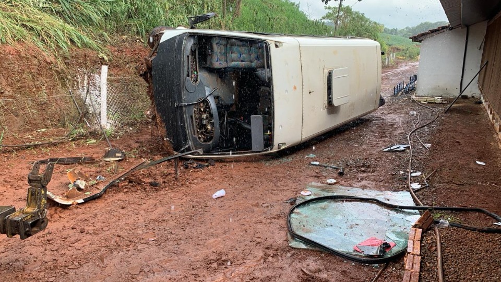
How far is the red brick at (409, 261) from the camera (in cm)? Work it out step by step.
Endpoints: (410, 254), (407, 270)
Physical size ≈ 13.4 cm
Size in pixels = √((410 − 407)² + (270 − 254)²) = 16 px
Focal length ≈ 350 px
Distance from the camera = focal length × physical size ÷ size in pixels = 350 × 13.4 ÷ 16 = 293.1 cm
